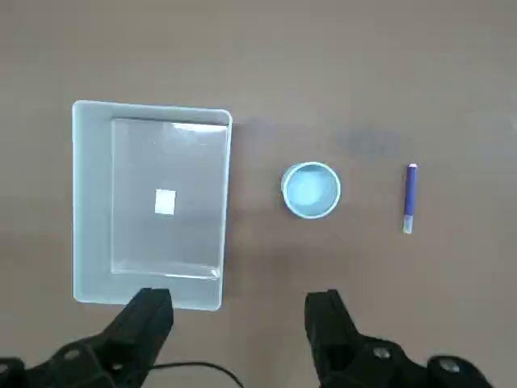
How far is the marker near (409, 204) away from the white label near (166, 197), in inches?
Approximately 18.1 inches.
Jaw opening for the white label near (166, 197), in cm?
I'd put it at 3.6 centimeters.
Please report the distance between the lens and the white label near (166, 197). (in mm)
About 586 millimeters.
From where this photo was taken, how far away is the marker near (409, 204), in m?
It's 0.586 meters away.
